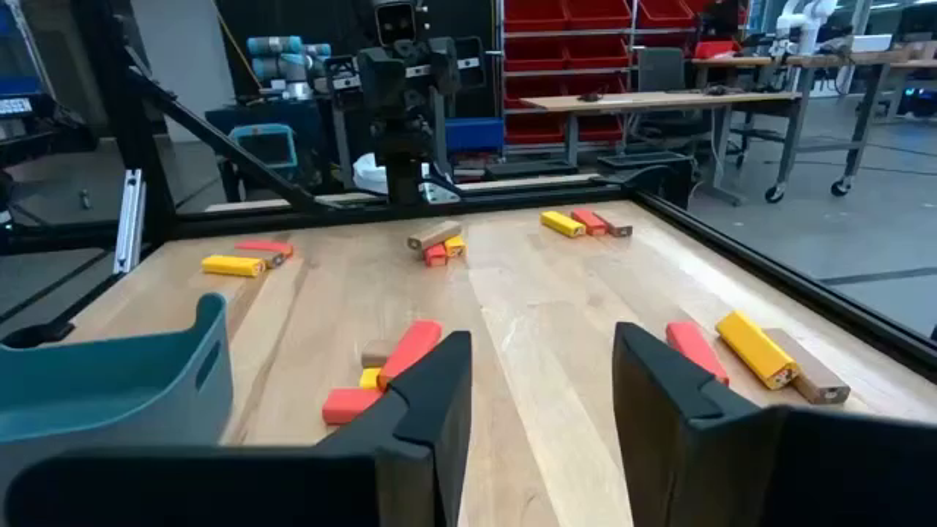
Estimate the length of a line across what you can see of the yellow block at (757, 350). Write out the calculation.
Real span ≈ 7.0 cm
Edges: (724, 317), (788, 381)
Span in pixels = sqrt((788 - 724)^2 + (381 - 317)^2) = 91 px
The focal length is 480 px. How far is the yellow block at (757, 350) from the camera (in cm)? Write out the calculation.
Depth = focal length * real span / span in pixels = 480 * 7.0 / 91 = 36.9 cm
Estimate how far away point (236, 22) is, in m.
4.22
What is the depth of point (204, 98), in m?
4.79
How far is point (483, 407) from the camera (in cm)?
33.6
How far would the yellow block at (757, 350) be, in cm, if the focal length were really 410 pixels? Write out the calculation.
Depth = focal length * real span / span in pixels = 410 * 7.0 / 91 = 31.5 cm
